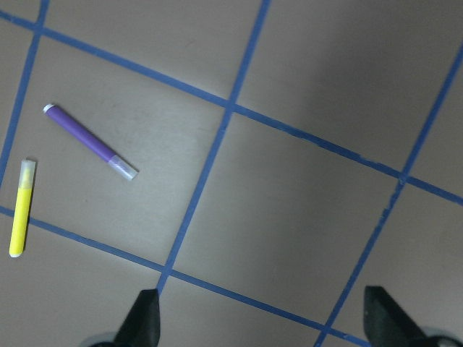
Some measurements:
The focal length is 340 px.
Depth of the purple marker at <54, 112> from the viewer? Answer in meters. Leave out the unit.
0.405

